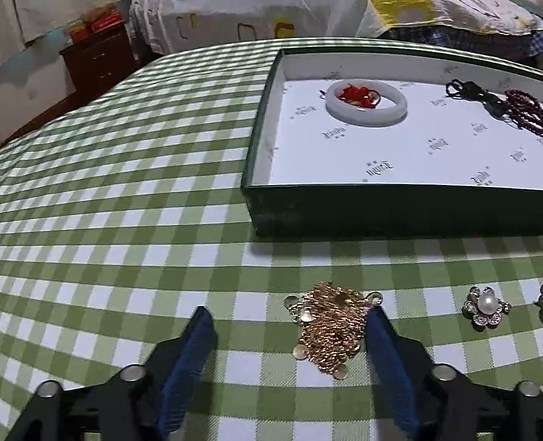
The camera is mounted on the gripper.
How far does pixel (x=440, y=113) lie from the point of view of this shot?
22.8 cm from the camera.
i need the depth for pixel (x=158, y=274)
It's roughly 15.5 cm from the lens.
Please report the distance between the lens and pixel (x=94, y=366).
It's roughly 12.1 cm from the lens.
From this vantage point, how far off is pixel (x=87, y=207)?
Maybe 20.3 cm.
What's nearer the camera in this picture, pixel (x=409, y=355) or pixel (x=262, y=283)?
That would be pixel (x=409, y=355).
Estimate depth: pixel (x=430, y=186).
About 12.0 cm.
what's the real distance pixel (x=94, y=366) to pixel (x=430, y=186)
I'd say 17.9 cm.
Measure how far pixel (x=440, y=113) and pixel (x=158, y=274) are from each other.
25.0 cm or so.
